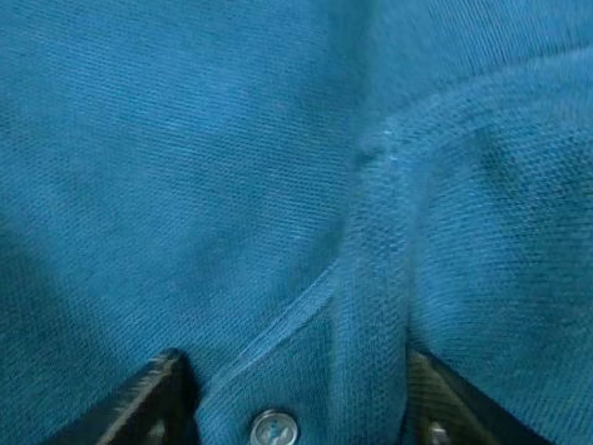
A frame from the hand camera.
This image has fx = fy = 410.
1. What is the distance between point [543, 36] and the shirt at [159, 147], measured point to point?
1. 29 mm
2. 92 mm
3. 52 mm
2
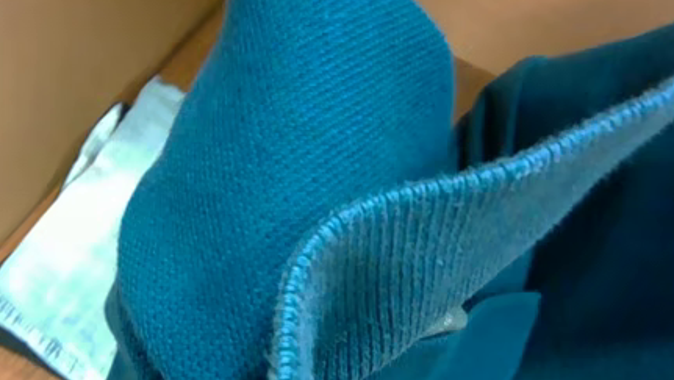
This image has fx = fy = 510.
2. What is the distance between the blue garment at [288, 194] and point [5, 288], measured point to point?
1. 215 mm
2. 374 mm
2
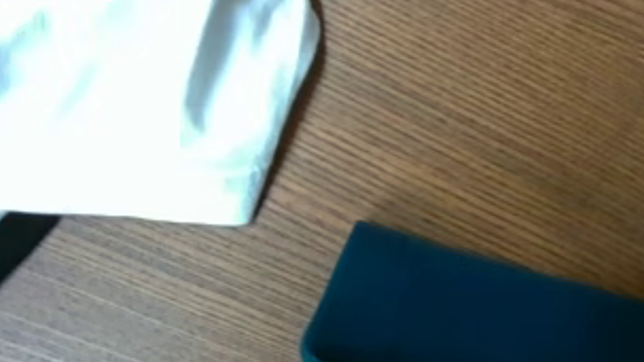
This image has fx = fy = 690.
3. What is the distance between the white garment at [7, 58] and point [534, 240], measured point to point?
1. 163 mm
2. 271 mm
1
